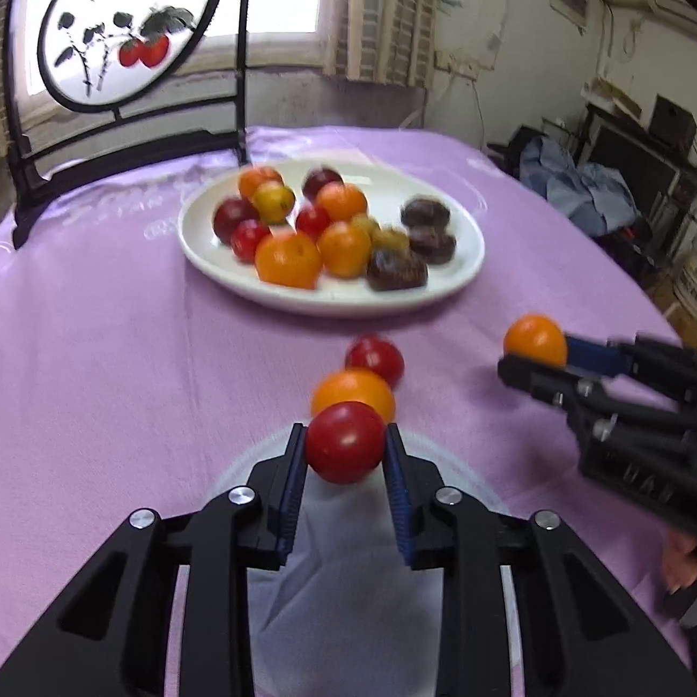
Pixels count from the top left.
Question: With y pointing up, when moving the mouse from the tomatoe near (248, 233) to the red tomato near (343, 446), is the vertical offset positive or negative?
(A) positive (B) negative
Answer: B

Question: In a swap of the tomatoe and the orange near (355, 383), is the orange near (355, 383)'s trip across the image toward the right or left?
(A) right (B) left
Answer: B

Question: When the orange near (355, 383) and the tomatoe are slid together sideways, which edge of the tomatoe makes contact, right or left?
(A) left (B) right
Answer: B

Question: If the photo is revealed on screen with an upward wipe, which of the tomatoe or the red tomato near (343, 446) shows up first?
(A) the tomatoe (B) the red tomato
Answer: B

